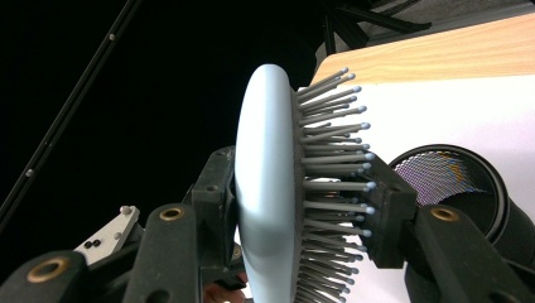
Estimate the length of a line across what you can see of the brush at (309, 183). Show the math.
Actual size: about 4.2 cm
Edge pixels: (235, 183), (376, 183)
Size in pixels = 376 - 235 = 141 px
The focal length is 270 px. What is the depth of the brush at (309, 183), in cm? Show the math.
Depth = focal length * actual size / size in pixels = 270 * 4.2 / 141 = 8.0 cm
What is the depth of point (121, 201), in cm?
103.6
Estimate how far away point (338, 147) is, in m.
0.093
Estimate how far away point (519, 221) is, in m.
0.209
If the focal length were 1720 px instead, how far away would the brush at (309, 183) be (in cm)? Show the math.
Depth = focal length * actual size / size in pixels = 1720 * 4.2 / 141 = 51.2 cm
